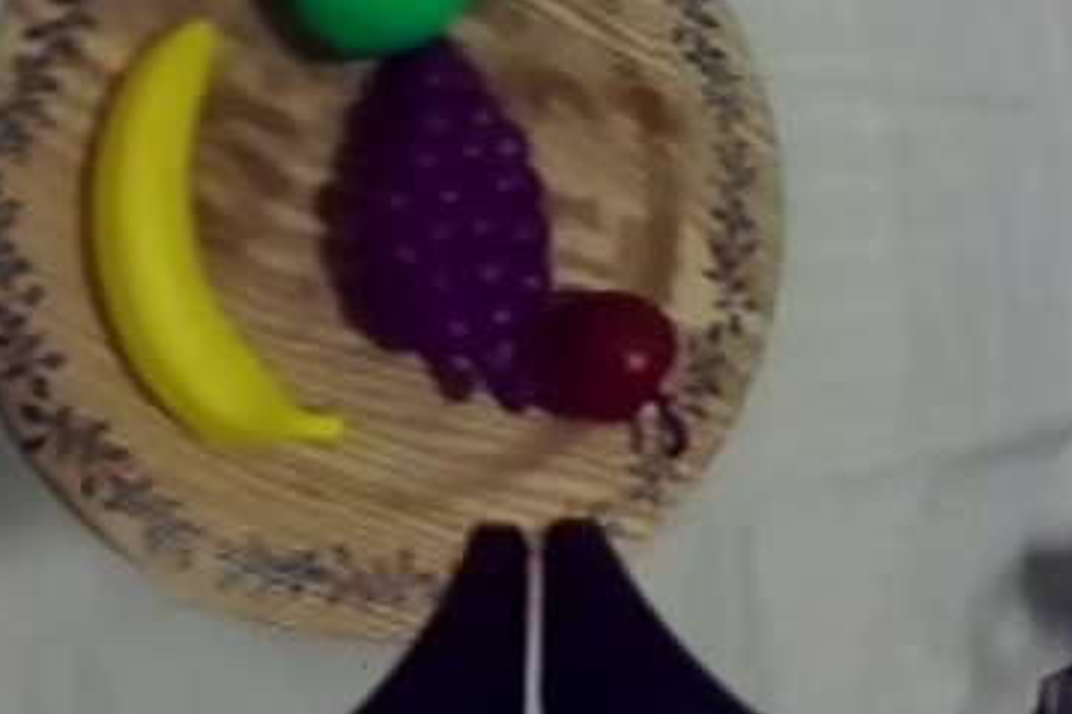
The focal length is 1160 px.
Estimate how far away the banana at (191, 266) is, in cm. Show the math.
Physical span: about 13.3 cm
Endpoints: (129, 74), (249, 443)
Apparent span = sqrt((249 - 129)^2 + (443 - 74)^2) = 388 px
Distance = focal length * physical span / apparent span = 1160 * 13.3 / 388 = 39.8 cm
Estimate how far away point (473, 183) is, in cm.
39.4
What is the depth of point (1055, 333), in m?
0.564
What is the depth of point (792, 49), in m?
0.507
